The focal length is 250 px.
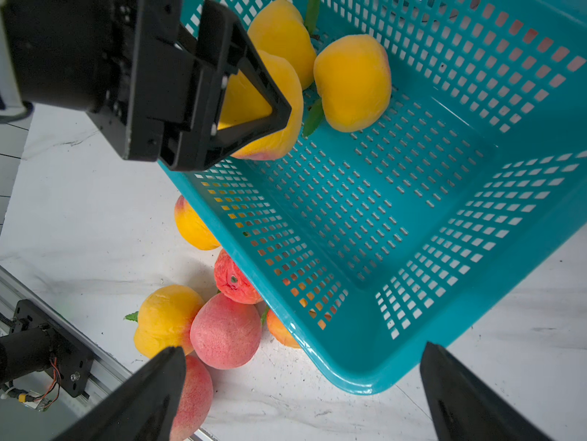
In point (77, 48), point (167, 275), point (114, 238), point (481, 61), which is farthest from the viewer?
point (114, 238)

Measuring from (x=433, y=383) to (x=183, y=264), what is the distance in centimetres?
32.9

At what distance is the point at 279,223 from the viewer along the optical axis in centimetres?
27.2

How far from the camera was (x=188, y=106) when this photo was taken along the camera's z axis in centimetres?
11.6

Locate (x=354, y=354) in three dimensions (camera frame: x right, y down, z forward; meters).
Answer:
(0.045, 0.092, 0.180)

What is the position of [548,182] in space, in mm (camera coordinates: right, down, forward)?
(164, -23, 152)

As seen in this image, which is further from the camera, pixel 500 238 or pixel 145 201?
pixel 145 201

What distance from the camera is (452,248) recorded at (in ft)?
0.632

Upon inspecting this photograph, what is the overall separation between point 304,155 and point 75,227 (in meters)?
0.410

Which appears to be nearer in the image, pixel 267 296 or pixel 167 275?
pixel 267 296

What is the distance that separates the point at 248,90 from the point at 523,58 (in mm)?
191

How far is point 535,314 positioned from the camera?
21.6cm

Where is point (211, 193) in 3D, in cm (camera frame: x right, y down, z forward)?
(-7.6, -2.4, 23.3)

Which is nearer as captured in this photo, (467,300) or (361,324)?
(467,300)

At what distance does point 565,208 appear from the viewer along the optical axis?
0.132 m

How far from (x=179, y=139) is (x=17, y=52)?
0.180 feet

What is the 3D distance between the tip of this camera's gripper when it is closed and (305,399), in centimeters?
23.1

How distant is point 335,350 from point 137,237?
1.112 feet

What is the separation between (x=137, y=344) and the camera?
275 mm

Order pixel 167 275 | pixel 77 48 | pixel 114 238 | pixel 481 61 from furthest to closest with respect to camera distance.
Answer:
pixel 114 238 > pixel 167 275 > pixel 481 61 > pixel 77 48

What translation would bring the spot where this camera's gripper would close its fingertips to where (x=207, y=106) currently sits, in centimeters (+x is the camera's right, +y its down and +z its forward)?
(-4.3, -9.9, 1.9)

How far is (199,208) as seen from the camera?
0.712ft

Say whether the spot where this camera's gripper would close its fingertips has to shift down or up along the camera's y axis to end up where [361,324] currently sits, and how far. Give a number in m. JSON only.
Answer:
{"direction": "down", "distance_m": 0.033}

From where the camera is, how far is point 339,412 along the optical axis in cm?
26.5

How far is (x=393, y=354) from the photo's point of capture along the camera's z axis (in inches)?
6.29

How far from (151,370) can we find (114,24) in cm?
12.5

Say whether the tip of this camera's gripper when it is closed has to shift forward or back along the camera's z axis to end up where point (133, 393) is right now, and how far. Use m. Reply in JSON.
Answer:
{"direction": "back", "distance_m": 0.022}
